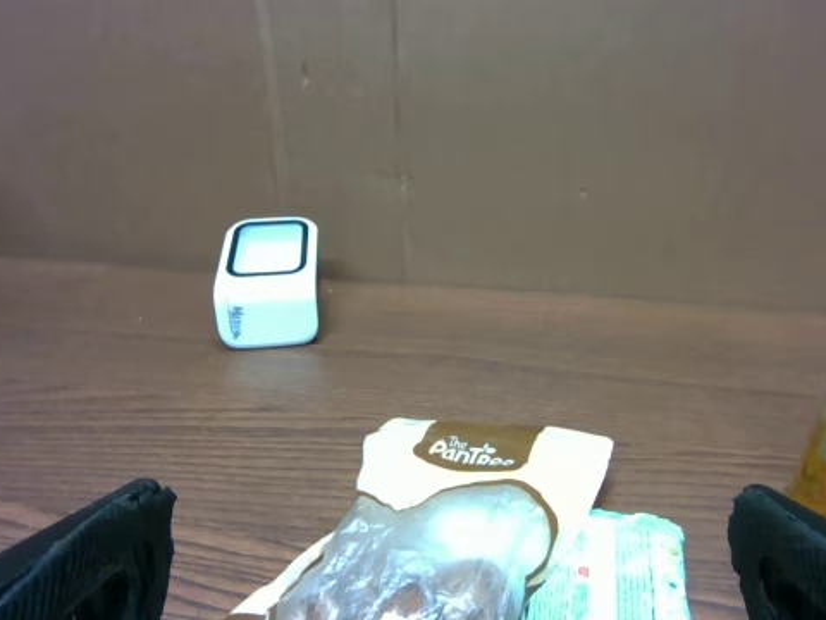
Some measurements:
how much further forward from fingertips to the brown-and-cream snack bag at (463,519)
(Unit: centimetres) 13.5
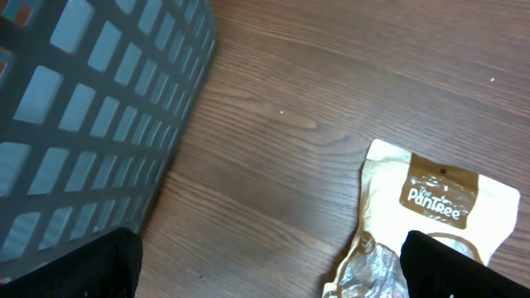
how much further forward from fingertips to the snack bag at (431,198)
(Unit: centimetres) 15.3
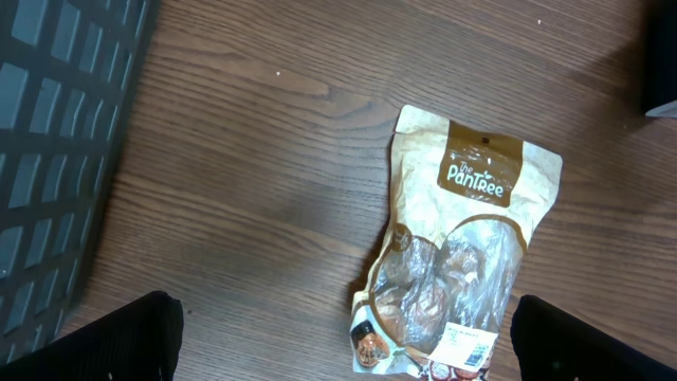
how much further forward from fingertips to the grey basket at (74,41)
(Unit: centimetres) 11.8
